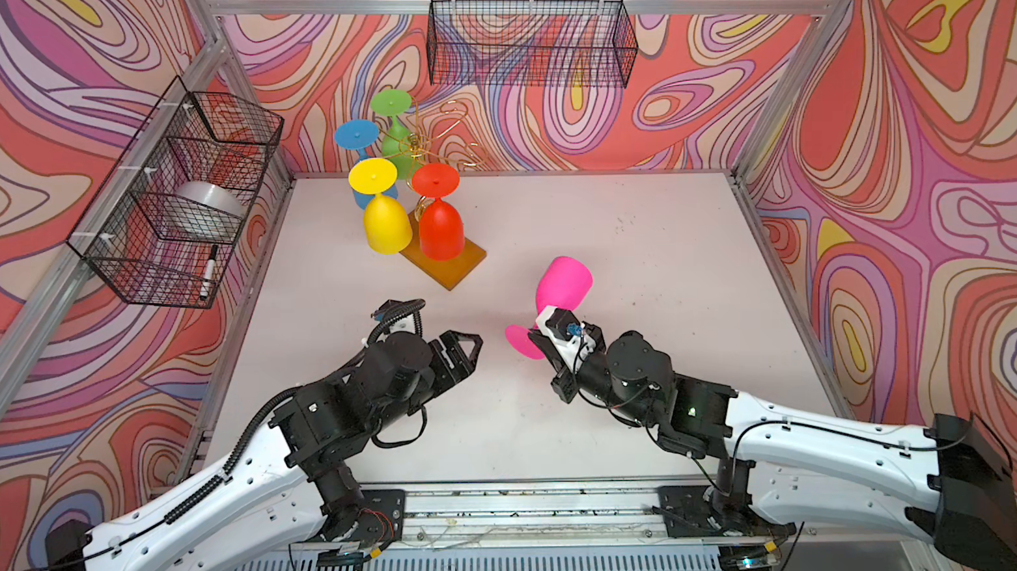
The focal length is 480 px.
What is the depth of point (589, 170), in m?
1.276
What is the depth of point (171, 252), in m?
0.762
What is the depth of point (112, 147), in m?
0.704
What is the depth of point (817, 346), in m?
0.987
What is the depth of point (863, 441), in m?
0.469
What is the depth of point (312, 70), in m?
1.054
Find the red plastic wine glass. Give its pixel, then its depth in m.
(441, 234), 0.851 m
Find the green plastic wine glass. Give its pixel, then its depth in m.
(397, 145), 0.838 m
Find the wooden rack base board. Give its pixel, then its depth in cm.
(450, 272), 102.7 cm
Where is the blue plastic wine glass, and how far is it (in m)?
(358, 134), 0.824 m
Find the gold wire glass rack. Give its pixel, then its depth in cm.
(416, 149), 83.8 cm
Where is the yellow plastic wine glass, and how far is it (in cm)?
(388, 227), 82.8 cm
